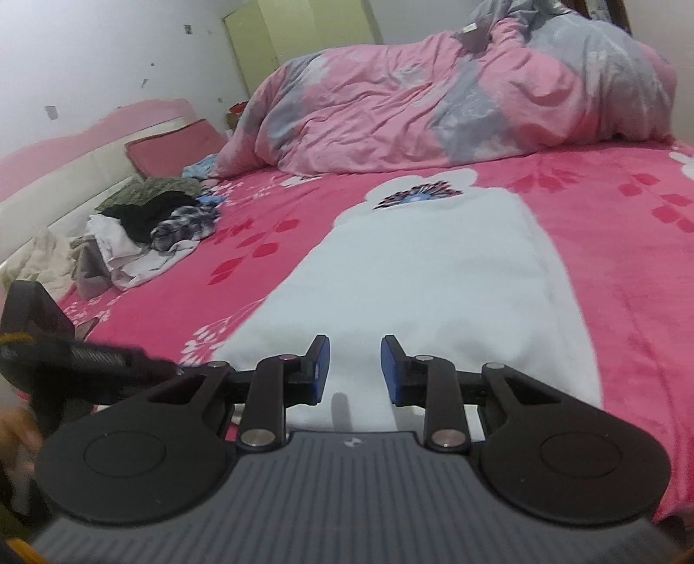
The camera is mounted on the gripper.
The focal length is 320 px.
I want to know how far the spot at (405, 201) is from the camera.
48.7 cm
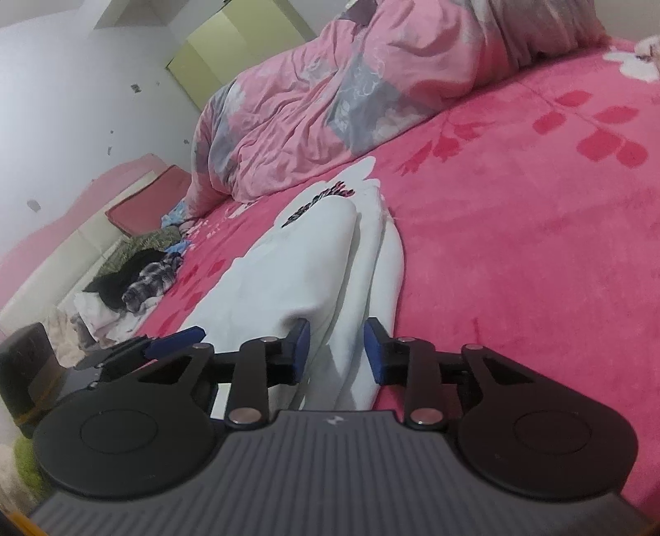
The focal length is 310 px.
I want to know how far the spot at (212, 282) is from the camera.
49.0 cm
